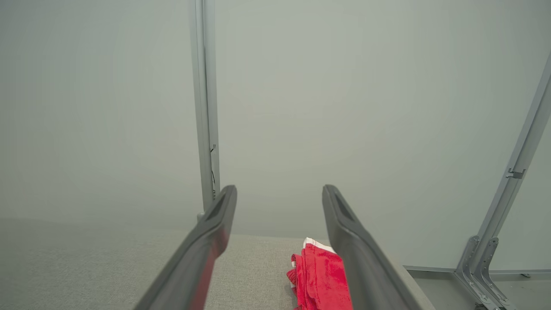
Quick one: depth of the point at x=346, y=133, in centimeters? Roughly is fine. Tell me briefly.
Relative to the camera, the point at x=346, y=133 sits at a depth of 67 centimeters.
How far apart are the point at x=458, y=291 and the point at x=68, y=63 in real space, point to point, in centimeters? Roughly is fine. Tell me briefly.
The point at x=68, y=63 lies at a distance from the point at x=458, y=291 of about 158 centimeters.
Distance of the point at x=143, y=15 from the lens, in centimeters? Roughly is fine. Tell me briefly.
The distance between the lens and the point at x=143, y=15 is 59 centimeters.
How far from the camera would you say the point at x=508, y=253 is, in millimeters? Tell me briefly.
In camera coordinates, the point at x=508, y=253 has a depth of 763 millimeters.
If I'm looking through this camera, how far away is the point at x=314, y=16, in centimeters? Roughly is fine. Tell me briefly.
Relative to the camera, the point at x=314, y=16 sits at a depth of 57 centimeters.
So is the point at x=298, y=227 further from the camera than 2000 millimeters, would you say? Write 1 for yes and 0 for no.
0
